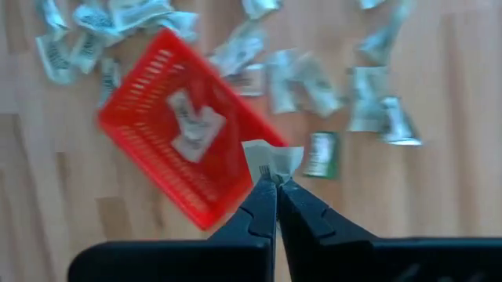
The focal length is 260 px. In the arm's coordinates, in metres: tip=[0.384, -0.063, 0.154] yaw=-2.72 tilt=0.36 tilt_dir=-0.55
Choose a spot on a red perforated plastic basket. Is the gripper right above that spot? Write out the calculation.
Red perforated plastic basket: at (206, 185)
Where the gripper would land: (297, 149)
Error right in the picture: about -0.097 m
Error up in the picture: about -0.041 m
Picture right, in the arm's axes = (cos(yaw), sin(yaw)) = (cos(-2.72), sin(-2.72)) = (-0.912, -0.409)
Picture up, in the arm's axes = (-sin(yaw), cos(yaw)) = (0.409, -0.912)
Move = error right * picture right + error up * picture up = -0.097 * (-0.912, -0.409) + (-0.041) * (0.409, -0.912) = (0.072, 0.077) m
Target = tip + move = (0.384, -0.063) + (0.072, 0.077) = (0.456, 0.014) m
Length of the move = sqrt(0.072^2 + 0.077^2) = 0.105 m
Lined up (within 0.02 m)? 0.105 >= 0.02, so no
